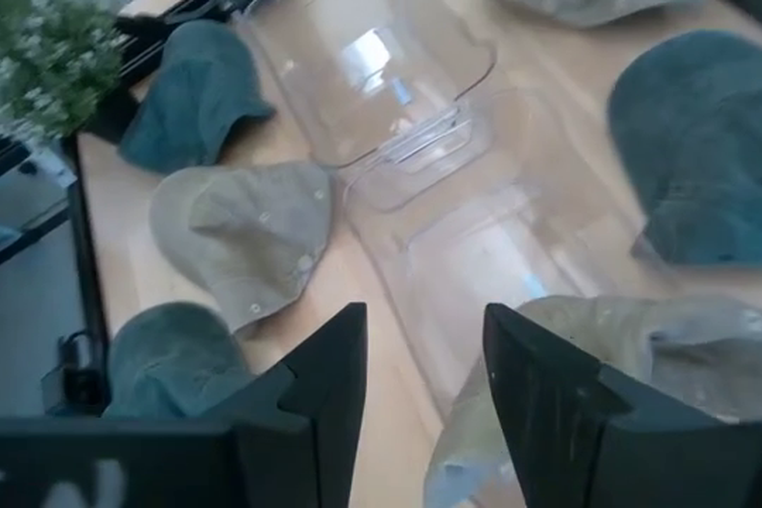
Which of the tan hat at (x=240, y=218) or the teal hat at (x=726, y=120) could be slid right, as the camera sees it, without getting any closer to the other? The teal hat
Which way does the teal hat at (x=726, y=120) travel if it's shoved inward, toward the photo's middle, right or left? Left
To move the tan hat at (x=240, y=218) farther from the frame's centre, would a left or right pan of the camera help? Right
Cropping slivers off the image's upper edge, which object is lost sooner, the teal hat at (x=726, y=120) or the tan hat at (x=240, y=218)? The teal hat
